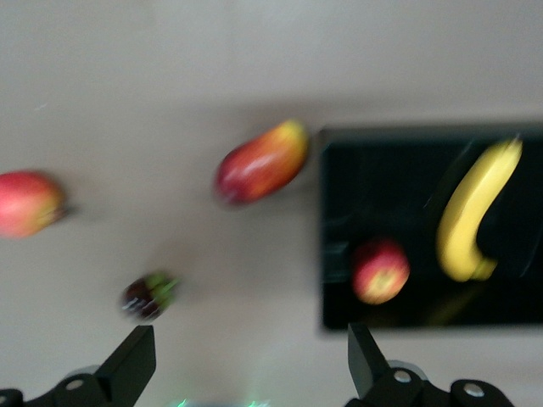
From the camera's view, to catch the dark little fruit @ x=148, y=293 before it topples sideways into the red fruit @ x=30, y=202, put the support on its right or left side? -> left
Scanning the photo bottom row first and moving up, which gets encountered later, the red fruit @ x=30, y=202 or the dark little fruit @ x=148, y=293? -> the red fruit
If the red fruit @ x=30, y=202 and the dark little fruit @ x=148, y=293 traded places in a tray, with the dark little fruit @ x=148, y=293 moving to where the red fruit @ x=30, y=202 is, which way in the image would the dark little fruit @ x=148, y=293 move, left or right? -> left
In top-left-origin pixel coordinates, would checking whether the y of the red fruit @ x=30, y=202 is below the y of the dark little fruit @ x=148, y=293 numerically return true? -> yes
